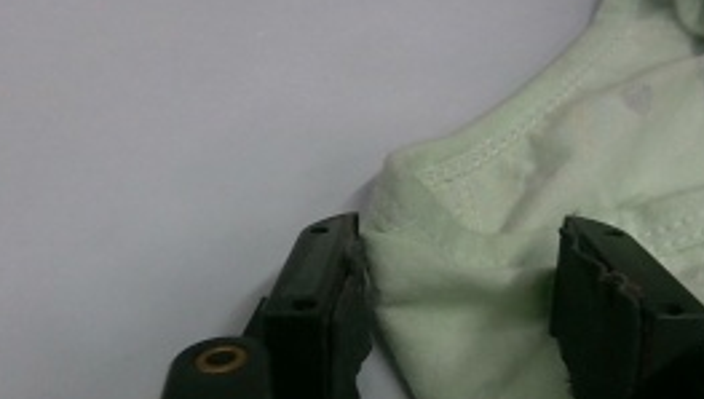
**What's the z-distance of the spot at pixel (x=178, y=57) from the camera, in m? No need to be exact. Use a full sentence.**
The estimated depth of the spot at pixel (x=178, y=57) from the camera is 0.15 m.

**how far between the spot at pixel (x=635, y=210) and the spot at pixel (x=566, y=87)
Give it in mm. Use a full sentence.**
The spot at pixel (x=635, y=210) and the spot at pixel (x=566, y=87) sit about 40 mm from each other.

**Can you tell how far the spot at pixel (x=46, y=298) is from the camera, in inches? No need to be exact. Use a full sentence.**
Along the camera's viewing axis, the spot at pixel (x=46, y=298) is 4 in out.

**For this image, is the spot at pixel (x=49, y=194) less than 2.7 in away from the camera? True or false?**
False

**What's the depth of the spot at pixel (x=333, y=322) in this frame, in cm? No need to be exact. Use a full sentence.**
From the viewpoint of this photo, the spot at pixel (x=333, y=322) is 7 cm away.

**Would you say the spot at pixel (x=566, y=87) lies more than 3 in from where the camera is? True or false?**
True

